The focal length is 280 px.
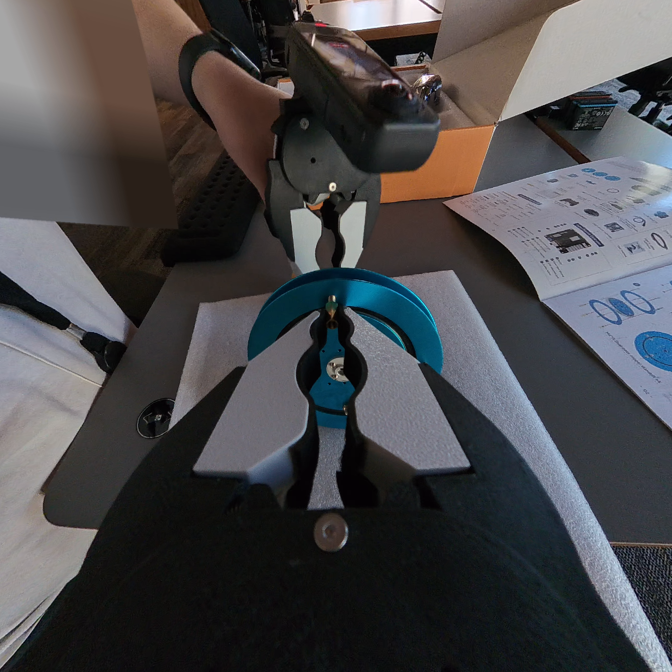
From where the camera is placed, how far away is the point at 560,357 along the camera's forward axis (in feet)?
0.789

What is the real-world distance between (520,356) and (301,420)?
0.782ft

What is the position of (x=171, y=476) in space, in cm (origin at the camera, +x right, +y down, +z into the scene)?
(-3.7, 3.1, 6.3)

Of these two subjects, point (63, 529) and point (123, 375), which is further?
point (123, 375)

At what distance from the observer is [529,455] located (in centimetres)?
19.4

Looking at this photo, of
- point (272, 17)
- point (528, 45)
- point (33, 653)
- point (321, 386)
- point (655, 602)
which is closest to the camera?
point (33, 653)

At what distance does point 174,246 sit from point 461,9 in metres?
0.622

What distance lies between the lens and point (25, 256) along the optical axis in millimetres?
217

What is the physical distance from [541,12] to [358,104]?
2.231 ft

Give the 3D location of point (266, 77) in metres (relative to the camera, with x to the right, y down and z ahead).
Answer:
(-0.353, -1.319, 1.441)

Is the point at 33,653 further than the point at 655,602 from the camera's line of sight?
No

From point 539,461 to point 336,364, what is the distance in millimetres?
156

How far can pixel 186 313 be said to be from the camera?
1.007ft

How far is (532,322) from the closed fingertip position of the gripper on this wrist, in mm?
217

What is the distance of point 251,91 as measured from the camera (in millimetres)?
212

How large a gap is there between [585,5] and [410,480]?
1.488ft

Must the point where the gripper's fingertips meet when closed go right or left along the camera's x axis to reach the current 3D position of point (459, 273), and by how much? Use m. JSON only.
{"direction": "right", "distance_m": 0.138}

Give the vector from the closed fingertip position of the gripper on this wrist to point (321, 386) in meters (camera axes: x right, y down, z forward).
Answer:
(-0.008, 0.046, 0.030)

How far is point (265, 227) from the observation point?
15.68 inches

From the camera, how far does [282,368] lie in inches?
3.69

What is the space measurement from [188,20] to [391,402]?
34.3 centimetres

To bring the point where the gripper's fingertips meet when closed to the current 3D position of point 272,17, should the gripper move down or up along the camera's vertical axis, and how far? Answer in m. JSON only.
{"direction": "up", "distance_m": 2.783}

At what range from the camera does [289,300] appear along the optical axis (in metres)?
0.153

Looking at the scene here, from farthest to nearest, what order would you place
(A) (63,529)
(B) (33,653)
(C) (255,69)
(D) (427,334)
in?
1. (C) (255,69)
2. (A) (63,529)
3. (D) (427,334)
4. (B) (33,653)

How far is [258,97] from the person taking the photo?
0.698ft

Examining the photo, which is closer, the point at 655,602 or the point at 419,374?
the point at 419,374

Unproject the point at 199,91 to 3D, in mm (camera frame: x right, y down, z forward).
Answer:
(-104, -186, 215)
